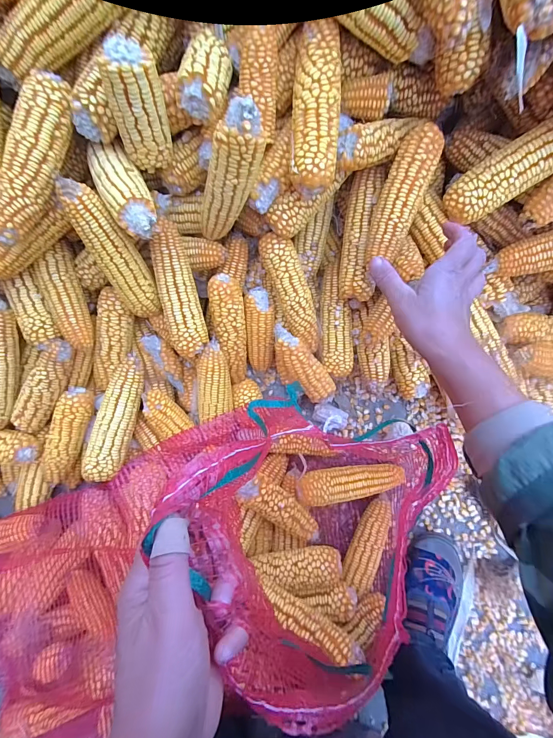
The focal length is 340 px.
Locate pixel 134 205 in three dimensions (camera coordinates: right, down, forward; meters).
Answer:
(-0.142, -0.164, 0.337)

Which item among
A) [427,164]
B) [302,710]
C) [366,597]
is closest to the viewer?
[302,710]

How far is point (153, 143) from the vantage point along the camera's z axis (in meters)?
0.34

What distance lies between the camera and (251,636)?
21.1 cm

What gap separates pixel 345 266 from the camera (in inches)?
17.56

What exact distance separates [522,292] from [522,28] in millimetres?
305

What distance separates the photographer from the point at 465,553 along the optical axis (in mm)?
517

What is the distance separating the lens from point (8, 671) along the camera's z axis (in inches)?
19.42

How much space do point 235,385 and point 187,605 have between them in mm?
351

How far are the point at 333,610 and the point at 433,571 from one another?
0.16 metres

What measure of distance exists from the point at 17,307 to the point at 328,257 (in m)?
0.42

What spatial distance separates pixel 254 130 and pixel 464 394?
0.29 m

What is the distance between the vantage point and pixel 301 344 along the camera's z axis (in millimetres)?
477

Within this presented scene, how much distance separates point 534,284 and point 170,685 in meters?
0.58

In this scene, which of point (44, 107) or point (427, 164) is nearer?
point (44, 107)

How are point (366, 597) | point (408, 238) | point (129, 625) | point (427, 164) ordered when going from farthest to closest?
1. point (366, 597)
2. point (408, 238)
3. point (427, 164)
4. point (129, 625)

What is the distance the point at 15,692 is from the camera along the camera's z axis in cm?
48.3

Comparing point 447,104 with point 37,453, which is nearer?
point 447,104

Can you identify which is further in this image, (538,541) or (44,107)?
(44,107)

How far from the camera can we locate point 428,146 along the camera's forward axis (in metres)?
0.35

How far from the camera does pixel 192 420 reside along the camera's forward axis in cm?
52.3

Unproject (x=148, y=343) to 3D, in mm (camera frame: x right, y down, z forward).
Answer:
(-184, -37, 483)

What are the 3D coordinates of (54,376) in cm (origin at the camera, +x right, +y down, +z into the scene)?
(-29.1, 1.0, 44.0)
